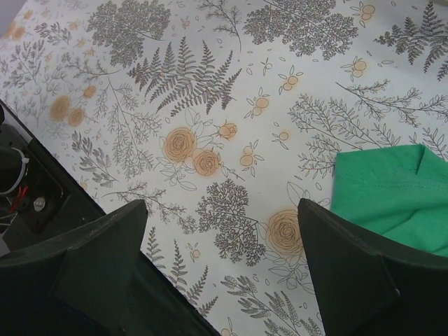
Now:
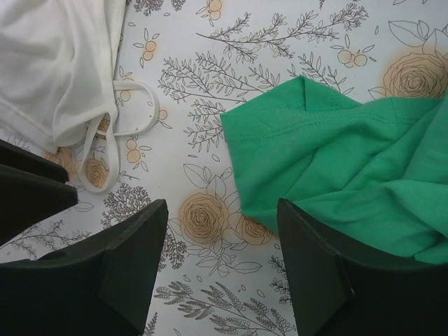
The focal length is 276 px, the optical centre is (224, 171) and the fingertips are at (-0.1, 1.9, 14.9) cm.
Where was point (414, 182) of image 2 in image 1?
out of view
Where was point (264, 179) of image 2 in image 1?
[359, 218]
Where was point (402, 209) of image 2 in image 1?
out of view
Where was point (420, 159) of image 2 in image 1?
out of view
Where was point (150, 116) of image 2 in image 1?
[272, 134]
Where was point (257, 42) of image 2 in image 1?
[388, 105]
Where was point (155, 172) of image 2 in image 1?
[260, 179]
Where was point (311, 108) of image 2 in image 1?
[422, 174]
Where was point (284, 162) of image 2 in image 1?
[383, 211]
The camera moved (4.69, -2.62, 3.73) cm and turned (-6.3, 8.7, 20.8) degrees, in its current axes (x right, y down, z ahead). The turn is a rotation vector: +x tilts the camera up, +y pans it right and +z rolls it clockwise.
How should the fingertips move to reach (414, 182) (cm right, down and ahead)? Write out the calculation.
Match in image 1: out of view, so can't triangulate
Depth by eye ≈ 13.8 cm
Right of the camera ≈ 9.7 cm
Down from the camera ≈ 0.6 cm
Offset = (right, down, depth) − fingertips = (9.7, 0.6, 13.8) − (-0.1, 1.9, 14.9) = (9.8, -1.3, -1.1) cm
Would the fingertips close on that exact spot? no
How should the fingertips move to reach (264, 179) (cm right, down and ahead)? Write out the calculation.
Match in image 1: (359, 218)
Lens distortion: small
Corrected for the turn = (359, 218) rotated by (6.3, -8.7, -20.8) degrees = (313, 146)
Disparity in x = 313 − 264 = 49 px
Pixels from centre = 313 − 224 = 89 px
Depth = (focal length × move right − pixels from centre × move ahead) / disparity = (276 × 4.69 − 89 × 3.73) / 49 = (1294.44 − 331.97) / 49 = 962.47 / 49 = 19.6 cm
Right of the camera = (x − centre x) × depth / focal length = (264 − 224) × 19.6 / 276 = 2.8 cm
Down from the camera = (y − centre y) × depth / focal length = (179 − 171) × 19.6 / 276 = 0.6 cm
Offset = (right, down, depth) − fingertips = (2.8, 0.6, 19.6) − (-0.1, 1.9, 14.9) = (2.9, -1.3, 4.7) cm
Would the fingertips close on that exact spot? no
